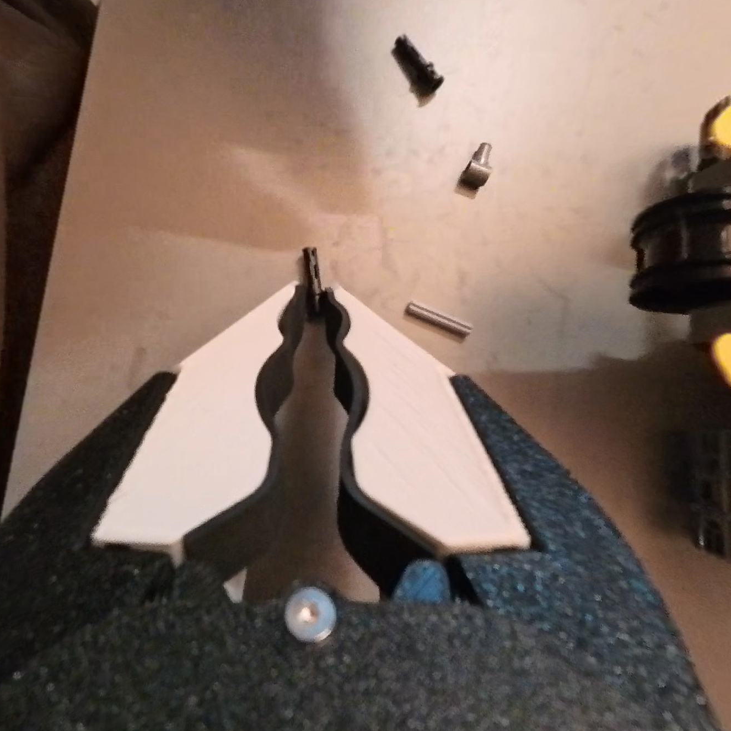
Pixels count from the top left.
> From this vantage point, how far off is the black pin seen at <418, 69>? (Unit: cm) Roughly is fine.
16 cm
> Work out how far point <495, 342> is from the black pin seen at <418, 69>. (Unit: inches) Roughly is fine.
4 in
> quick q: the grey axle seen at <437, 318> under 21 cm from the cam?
yes
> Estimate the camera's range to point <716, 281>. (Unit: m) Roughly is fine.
0.10 m
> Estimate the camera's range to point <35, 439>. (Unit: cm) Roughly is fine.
13 cm
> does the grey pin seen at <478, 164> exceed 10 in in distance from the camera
no
